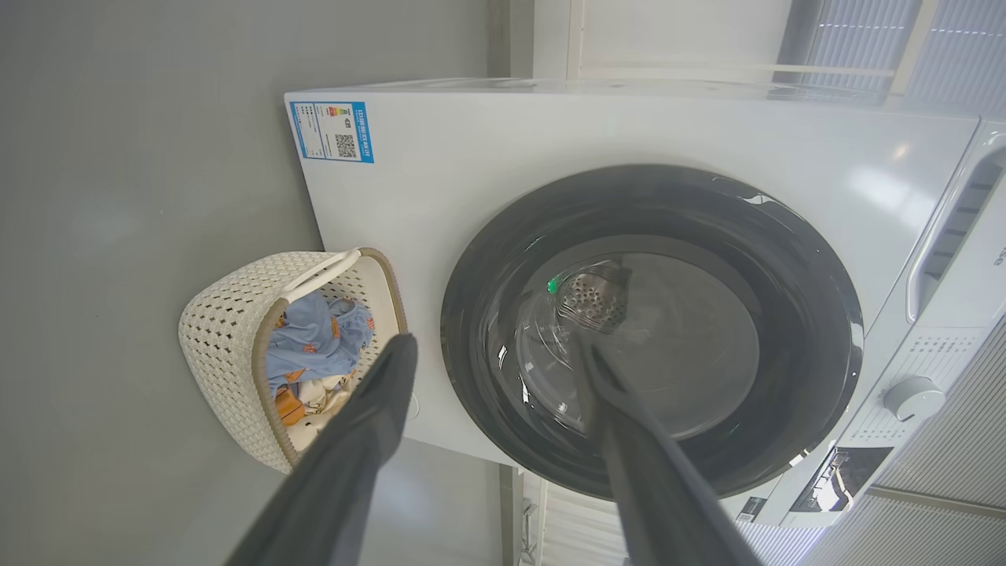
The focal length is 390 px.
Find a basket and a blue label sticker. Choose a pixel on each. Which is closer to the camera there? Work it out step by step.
Basket: pixel (232, 313), depth ≈ 36.6 cm
Blue label sticker: pixel (330, 123), depth ≈ 45.2 cm
Depths: 36.6 < 45.2
Closer: basket
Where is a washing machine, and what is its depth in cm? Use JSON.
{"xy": [717, 217], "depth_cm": 35.6}
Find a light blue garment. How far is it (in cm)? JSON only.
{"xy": [305, 348], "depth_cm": 42.2}
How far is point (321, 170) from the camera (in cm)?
48.6
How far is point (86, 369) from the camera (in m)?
0.313
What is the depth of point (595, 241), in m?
0.415
